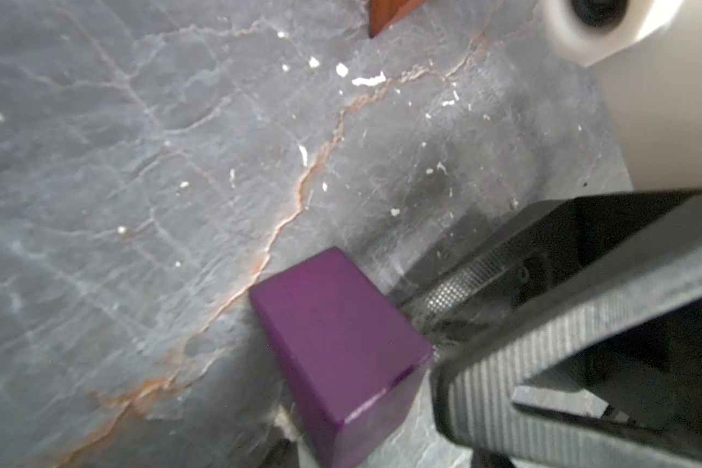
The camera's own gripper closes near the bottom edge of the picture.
the purple triangle at (341, 364) horizontal offset from tool tip = left by 1 cm
the purple triangle at (341, 364) observed depth = 8 cm
